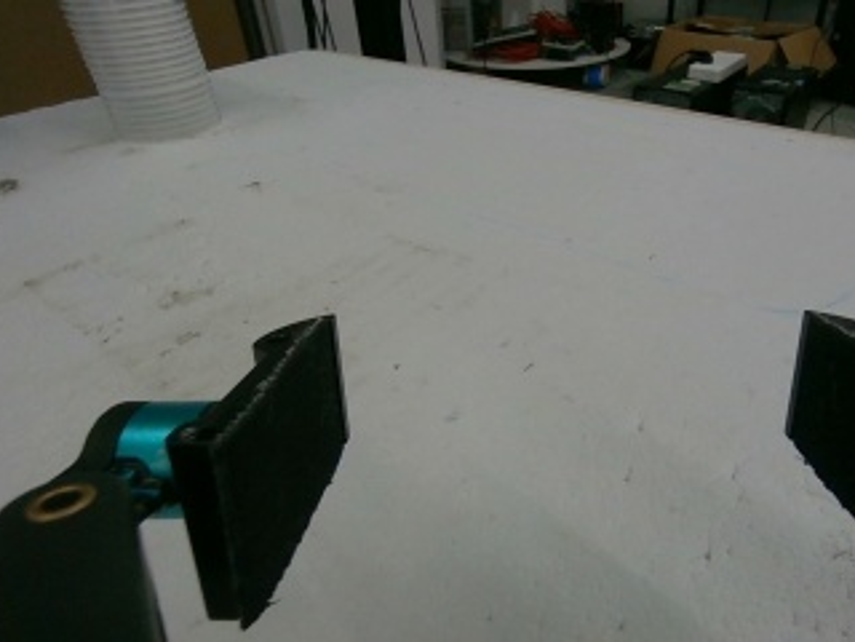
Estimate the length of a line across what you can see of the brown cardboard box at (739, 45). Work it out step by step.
True size ≈ 46.2 cm
Endpoints: (658, 45), (826, 45)
Size in the image = 826 - 658 = 168 px
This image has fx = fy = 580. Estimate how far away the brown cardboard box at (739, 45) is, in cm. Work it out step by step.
Distance from the camera = focal length × true size / size in the image = 580 × 46.2 / 168 = 159.5 cm
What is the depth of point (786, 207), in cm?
27.3
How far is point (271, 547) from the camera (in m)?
0.071
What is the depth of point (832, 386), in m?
0.090
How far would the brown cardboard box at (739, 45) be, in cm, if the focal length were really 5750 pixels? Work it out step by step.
Distance from the camera = focal length × true size / size in the image = 5750 × 46.2 / 168 = 1581.2 cm
